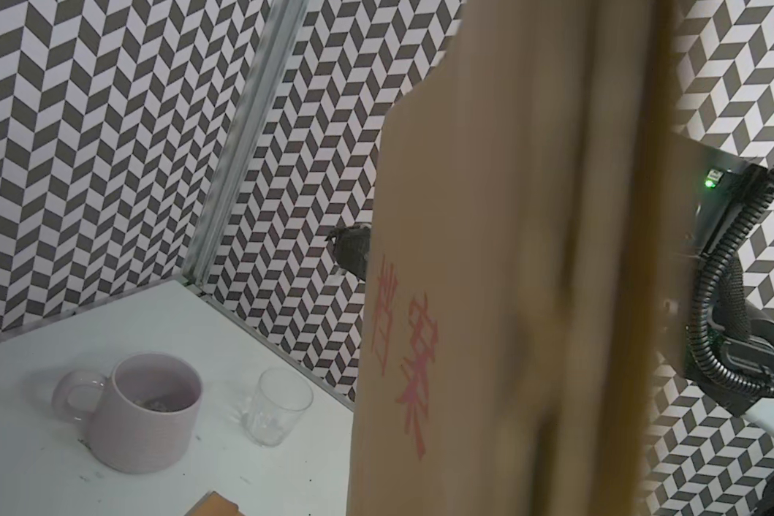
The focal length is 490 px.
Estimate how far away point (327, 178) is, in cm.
75.6
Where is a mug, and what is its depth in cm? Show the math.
Location: (139, 425)
Edges: (119, 364), (147, 472)
Apparent size = sqrt((147 - 119)**2 + (472 - 364)**2) = 112 px
Real size ~ 11.4 cm
Depth = focal length * real size / apparent size = 490 * 11.4 / 112 = 49.9 cm
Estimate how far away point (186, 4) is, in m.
0.554
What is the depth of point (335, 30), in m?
0.686
